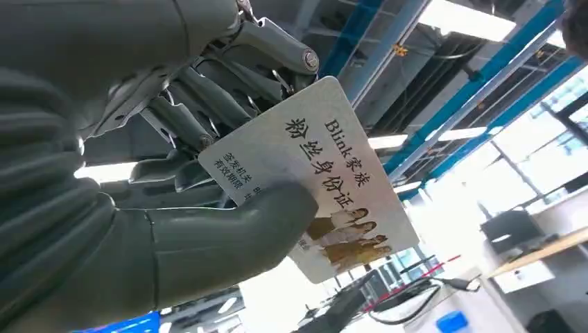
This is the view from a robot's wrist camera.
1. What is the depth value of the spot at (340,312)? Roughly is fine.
The depth is 58 centimetres.
